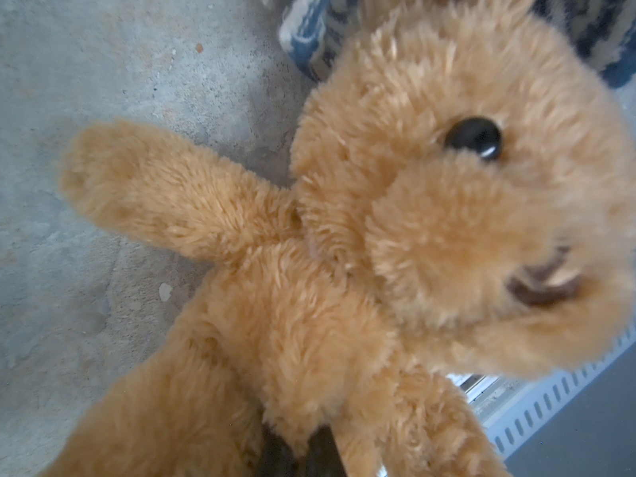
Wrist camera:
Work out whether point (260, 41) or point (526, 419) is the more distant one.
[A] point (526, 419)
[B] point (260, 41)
A
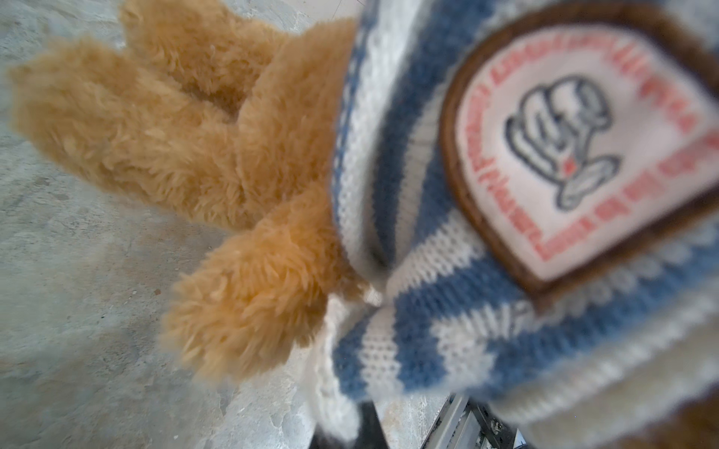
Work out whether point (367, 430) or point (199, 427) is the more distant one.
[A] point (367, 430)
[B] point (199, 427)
B
